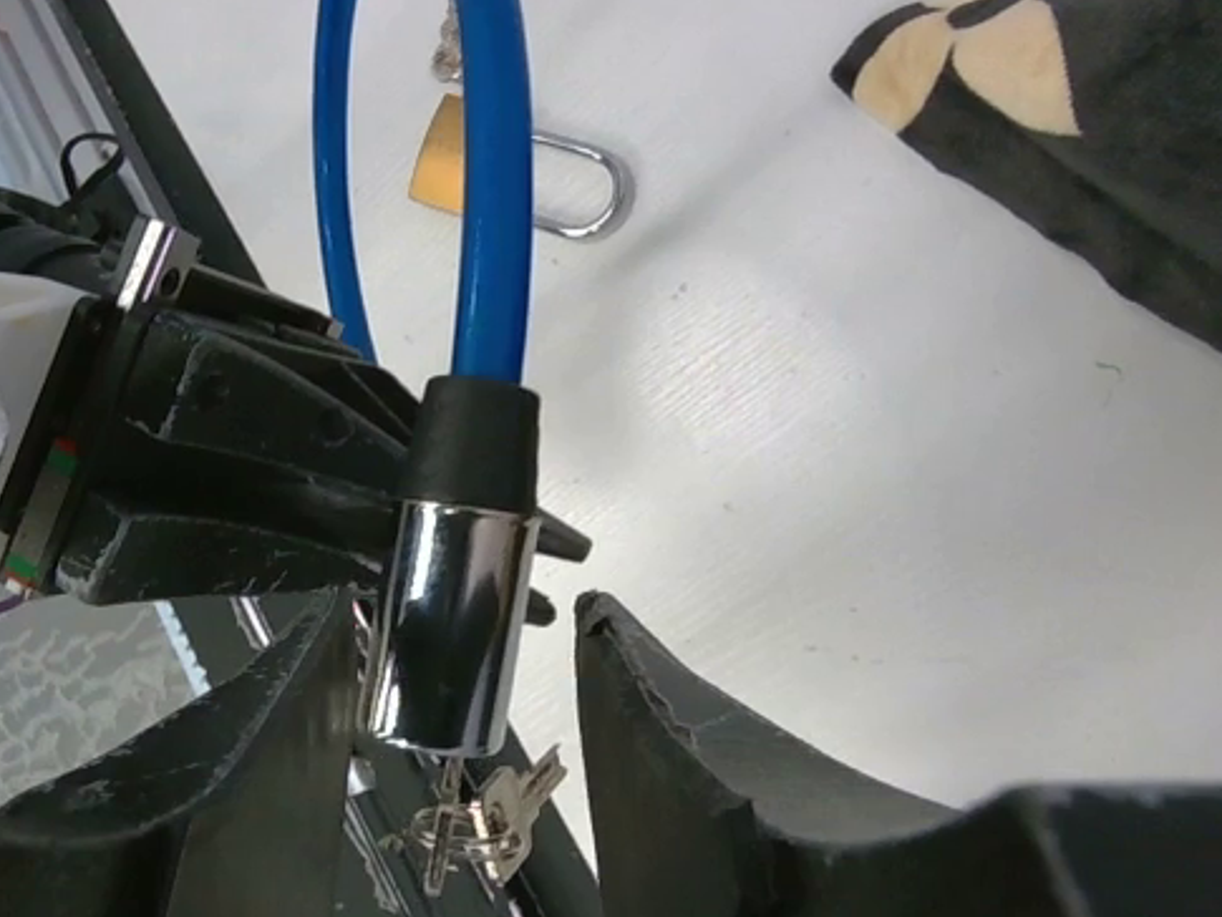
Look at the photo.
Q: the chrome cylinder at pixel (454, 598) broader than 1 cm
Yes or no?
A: Yes
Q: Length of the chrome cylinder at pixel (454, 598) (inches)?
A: Around 1.5 in long.
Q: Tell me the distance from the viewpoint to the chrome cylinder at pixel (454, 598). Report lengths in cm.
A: It's 15.2 cm away.
